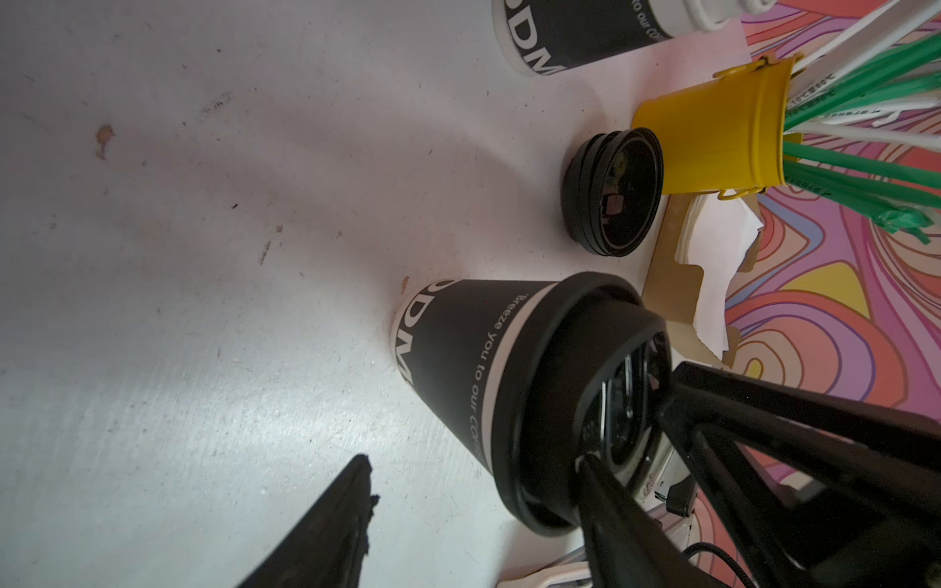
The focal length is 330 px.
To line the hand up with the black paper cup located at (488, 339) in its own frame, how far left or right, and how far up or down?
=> right: 0.006 m, up: 0.022 m
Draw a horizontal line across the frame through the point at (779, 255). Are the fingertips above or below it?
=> below
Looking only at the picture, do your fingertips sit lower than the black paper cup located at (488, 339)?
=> yes
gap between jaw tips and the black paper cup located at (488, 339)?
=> 0.040 m
